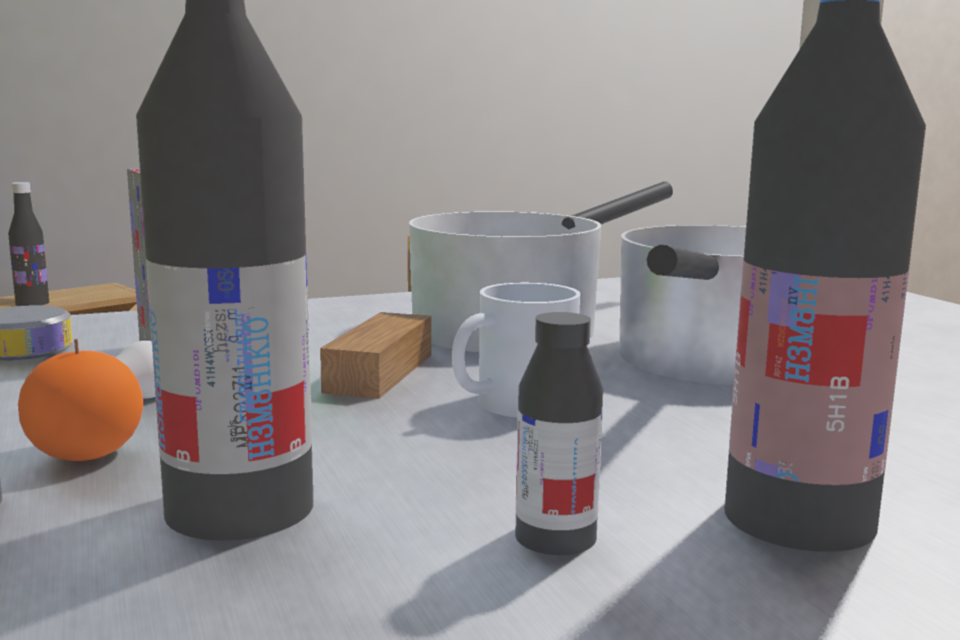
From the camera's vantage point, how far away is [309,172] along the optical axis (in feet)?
10.399

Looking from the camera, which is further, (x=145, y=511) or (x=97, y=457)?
(x=97, y=457)

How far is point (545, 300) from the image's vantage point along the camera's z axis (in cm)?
79.5

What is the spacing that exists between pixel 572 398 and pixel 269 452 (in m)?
0.172

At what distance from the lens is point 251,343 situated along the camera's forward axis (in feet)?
1.679

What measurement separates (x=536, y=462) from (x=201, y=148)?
0.787 feet

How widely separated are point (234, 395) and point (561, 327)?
0.592ft

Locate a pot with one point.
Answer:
[508, 259]

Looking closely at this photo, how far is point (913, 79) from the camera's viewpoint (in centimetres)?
184.4

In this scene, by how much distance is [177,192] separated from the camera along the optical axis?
49.0cm

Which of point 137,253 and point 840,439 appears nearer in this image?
point 840,439

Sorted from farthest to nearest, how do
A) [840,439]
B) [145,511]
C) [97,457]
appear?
[97,457] → [145,511] → [840,439]

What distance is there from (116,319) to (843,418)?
800mm

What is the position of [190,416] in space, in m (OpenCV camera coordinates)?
(-0.158, 0.053, 0.518)

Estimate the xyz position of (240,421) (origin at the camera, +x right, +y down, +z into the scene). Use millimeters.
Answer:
(-131, 55, 519)

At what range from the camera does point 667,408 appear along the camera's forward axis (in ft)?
2.523

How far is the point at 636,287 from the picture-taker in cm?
87.1

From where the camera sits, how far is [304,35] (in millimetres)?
3069
